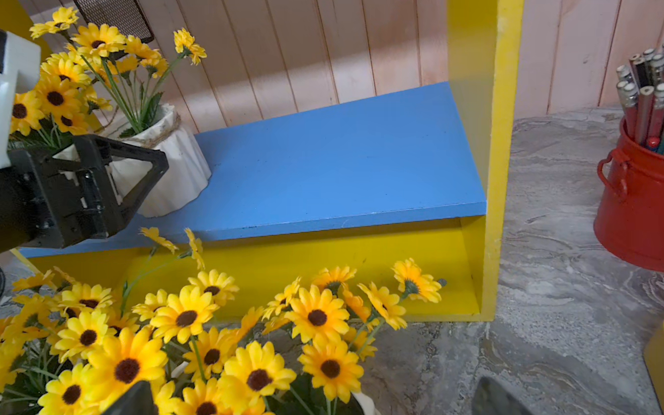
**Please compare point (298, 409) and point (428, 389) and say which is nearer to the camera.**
point (298, 409)

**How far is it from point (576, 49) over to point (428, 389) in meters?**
0.489

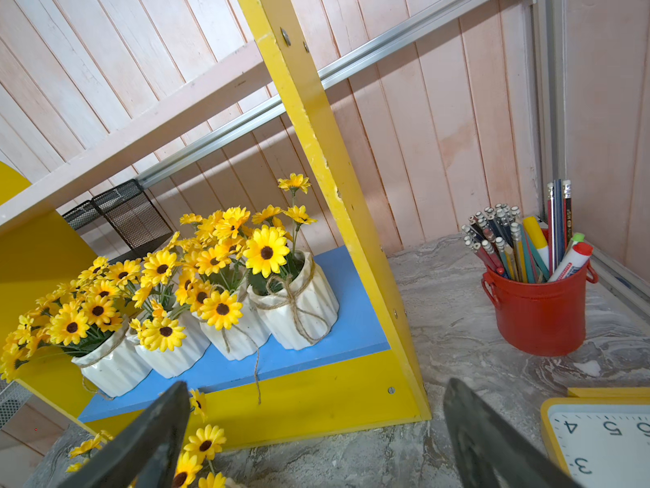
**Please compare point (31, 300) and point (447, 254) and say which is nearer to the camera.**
point (31, 300)

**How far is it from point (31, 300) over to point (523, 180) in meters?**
0.859

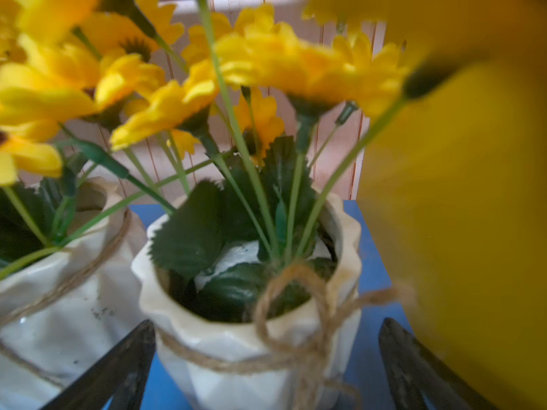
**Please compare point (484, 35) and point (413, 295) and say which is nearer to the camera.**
point (484, 35)

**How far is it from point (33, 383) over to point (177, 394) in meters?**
0.082

